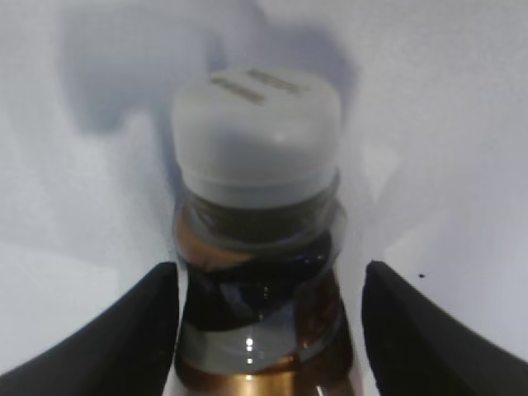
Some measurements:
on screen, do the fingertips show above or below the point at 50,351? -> above
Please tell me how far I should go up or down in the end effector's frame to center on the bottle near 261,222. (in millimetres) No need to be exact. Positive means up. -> 39
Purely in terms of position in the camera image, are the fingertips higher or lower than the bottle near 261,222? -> lower
